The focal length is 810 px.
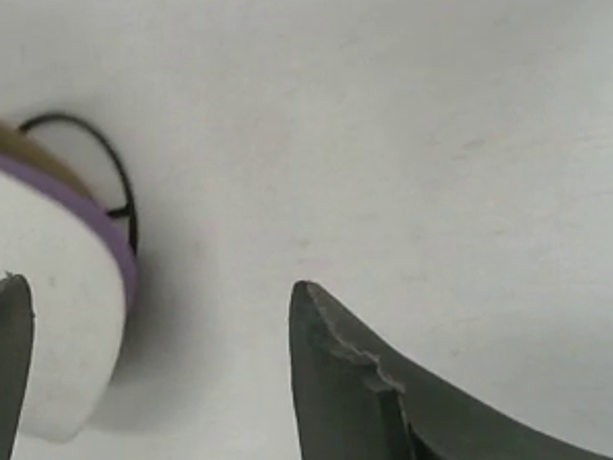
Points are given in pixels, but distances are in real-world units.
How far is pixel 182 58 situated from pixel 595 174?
22.1 centimetres

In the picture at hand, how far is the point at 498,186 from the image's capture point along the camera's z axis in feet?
1.163

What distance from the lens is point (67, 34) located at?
485 millimetres

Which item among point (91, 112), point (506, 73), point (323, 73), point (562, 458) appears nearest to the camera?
point (562, 458)

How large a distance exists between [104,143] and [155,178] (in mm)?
45

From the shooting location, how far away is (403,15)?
1.221ft

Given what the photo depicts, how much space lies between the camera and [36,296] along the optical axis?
35.3cm

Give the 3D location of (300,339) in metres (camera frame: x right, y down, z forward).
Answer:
(-0.001, 0.019, 0.142)

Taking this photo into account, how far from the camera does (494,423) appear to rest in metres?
0.090

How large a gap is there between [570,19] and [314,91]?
11.9 centimetres

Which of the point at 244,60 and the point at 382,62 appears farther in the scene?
the point at 244,60

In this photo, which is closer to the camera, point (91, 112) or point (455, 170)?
point (455, 170)

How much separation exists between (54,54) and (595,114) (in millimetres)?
320

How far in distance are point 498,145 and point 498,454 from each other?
0.946ft

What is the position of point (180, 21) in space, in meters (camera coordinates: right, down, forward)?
(-0.070, -0.115, 0.439)

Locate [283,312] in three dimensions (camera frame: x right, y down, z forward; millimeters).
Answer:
(-12, 41, 412)

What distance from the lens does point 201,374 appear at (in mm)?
441

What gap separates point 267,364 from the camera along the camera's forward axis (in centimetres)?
41.8

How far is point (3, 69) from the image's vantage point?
51.8 centimetres

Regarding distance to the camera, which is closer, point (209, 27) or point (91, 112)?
point (209, 27)

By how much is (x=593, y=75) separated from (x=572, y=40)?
17mm

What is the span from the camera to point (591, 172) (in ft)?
1.102

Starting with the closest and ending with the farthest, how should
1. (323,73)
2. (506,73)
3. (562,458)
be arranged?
1. (562,458)
2. (506,73)
3. (323,73)
